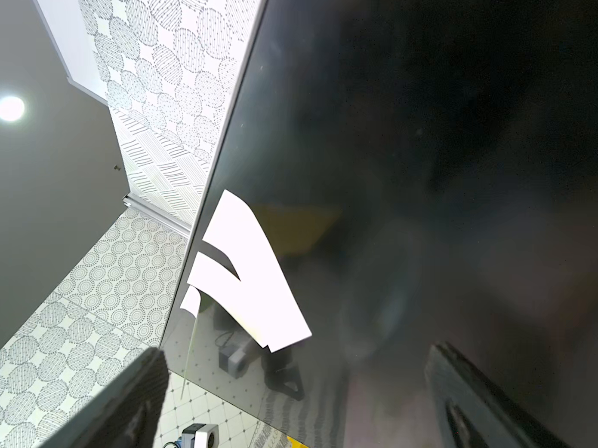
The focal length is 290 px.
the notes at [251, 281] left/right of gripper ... left
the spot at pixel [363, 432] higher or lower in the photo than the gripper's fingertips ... lower
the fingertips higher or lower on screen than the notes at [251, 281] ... lower
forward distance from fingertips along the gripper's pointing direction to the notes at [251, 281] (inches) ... 3
